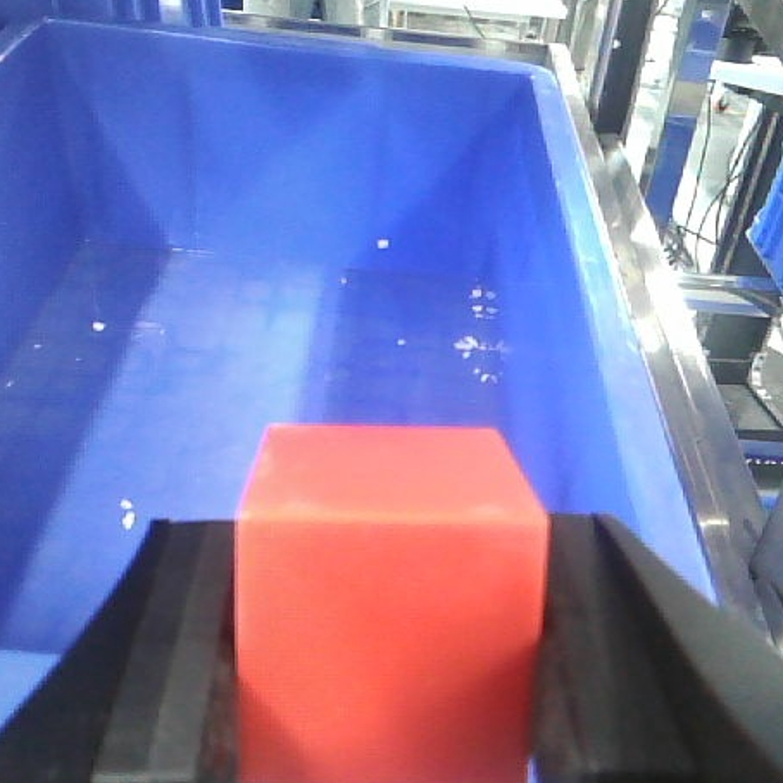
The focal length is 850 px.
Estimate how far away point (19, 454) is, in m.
0.488
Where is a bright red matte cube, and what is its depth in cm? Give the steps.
Pixel: (392, 544)
Edge pixels: (237, 606), (542, 606)
Apparent size = 542 − 237 = 305 px
Physical size ≈ 3.3 cm
Distance from the camera = focal length × physical size ÷ apparent size = 850 × 3.3 ÷ 305 = 9.2 cm
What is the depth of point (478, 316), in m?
0.623
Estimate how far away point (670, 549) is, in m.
0.258
